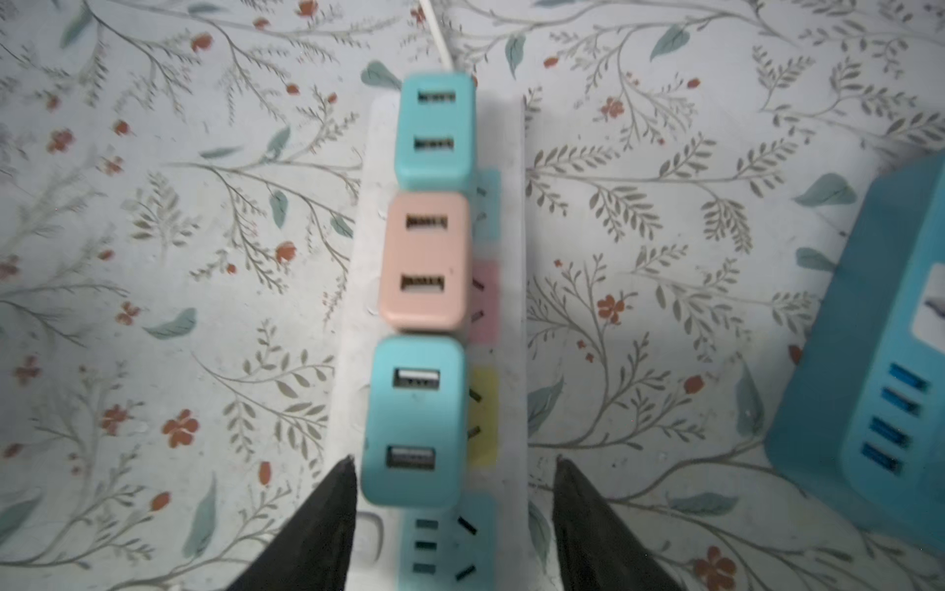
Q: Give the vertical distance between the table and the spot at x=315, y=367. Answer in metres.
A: It's 0.000 meters up.
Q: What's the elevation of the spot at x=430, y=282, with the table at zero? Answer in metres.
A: It's 0.073 meters up.
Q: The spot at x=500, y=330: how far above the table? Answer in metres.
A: It's 0.030 meters up.
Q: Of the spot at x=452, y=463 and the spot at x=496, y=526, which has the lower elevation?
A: The spot at x=496, y=526 is lower.
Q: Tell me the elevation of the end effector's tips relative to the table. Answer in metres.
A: The tips are 0.060 meters up.
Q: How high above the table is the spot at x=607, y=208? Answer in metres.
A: Its height is 0.000 meters.
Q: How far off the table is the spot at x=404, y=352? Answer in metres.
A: Its height is 0.074 meters.
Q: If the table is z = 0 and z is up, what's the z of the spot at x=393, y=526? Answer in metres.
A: It's 0.030 meters up.
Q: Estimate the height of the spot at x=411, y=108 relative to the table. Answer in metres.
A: It's 0.076 meters up.
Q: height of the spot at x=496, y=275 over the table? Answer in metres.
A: Its height is 0.030 meters.
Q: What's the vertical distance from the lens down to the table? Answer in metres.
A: The camera is at 0.165 meters.
